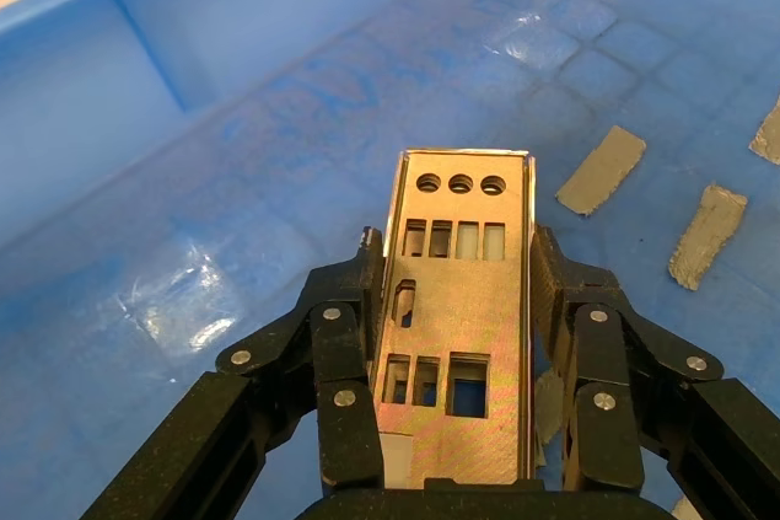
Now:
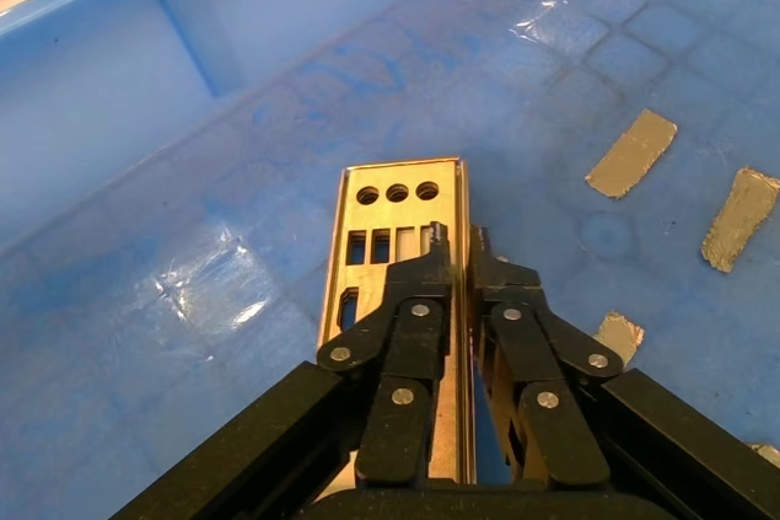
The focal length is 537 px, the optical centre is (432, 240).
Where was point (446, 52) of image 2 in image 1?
[419, 67]
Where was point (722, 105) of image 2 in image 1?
[691, 121]
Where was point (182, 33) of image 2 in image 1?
[149, 49]
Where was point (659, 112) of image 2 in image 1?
[628, 128]
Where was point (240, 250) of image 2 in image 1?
[206, 268]
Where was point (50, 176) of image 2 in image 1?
[12, 193]
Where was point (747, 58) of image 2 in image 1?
[715, 75]
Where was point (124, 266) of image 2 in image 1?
[87, 285]
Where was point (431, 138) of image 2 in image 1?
hidden
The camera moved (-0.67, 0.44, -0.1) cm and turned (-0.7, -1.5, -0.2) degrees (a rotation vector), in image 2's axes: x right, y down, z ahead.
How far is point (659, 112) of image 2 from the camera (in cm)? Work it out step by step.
Match in image 1: (628, 128)
Lens distortion: small
Corrected for the turn = (628, 128) rotated by (0.7, 1.5, 0.2) degrees = (645, 121)
Disparity in x = 645 - 659 = -14 px
Pixels from centre = 645 - 432 = 213 px
Depth = (focal length × move right - pixels from centre × move ahead) / disparity = (537 × (-0.67) - 213 × (-0.1)) / (-14) = (-359.79 - (-21.3)) / (-14) = -338.49 / (-14) = 24.2 cm
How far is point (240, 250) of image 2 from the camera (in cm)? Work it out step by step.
Match in image 1: (206, 268)
Lens distortion: small
Corrected for the turn = (206, 268) rotated by (0.7, 1.5, 0.2) degrees = (222, 260)
Disparity in x = 222 - 240 = -18 px
Pixels from centre = 222 - 432 = -210 px
Depth = (focal length × move right - pixels from centre × move ahead) / disparity = (537 × (-0.67) - (-210) × (-0.1)) / (-18) = (-359.79 - 21) / (-18) = -380.79 / (-18) = 21.2 cm
